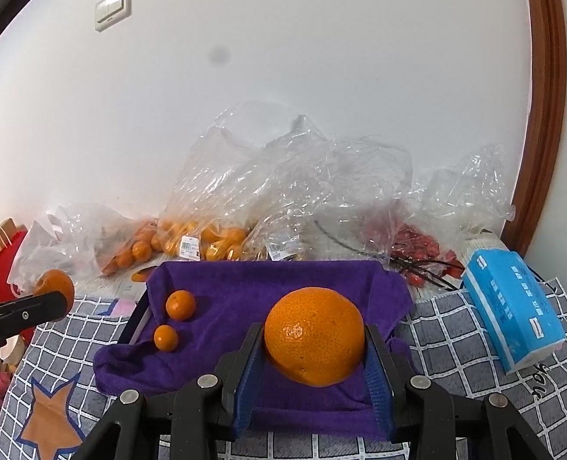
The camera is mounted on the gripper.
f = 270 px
camera-nearest of the surface at <261, 205> and the surface at <379, 353>: The surface at <379, 353>
camera-nearest of the surface at <429, 401> and the surface at <391, 291>: The surface at <429, 401>
camera-nearest of the surface at <187, 377> and the surface at <542, 232>: The surface at <187, 377>
camera depth of the surface at <230, 417>: 6.0 cm
est. distance the surface at <542, 232> to the surface at <391, 291>: 40.4 cm
